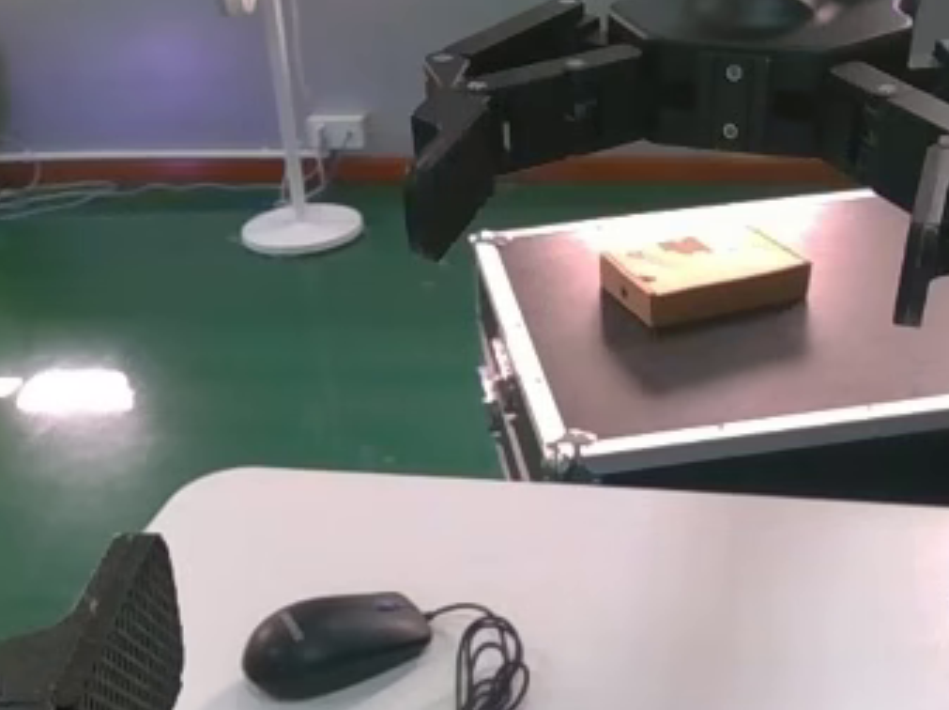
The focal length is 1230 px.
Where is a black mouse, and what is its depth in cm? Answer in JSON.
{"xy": [330, 643], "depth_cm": 68.7}
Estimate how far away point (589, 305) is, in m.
1.71
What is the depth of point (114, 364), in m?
2.96
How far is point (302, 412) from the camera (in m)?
2.81
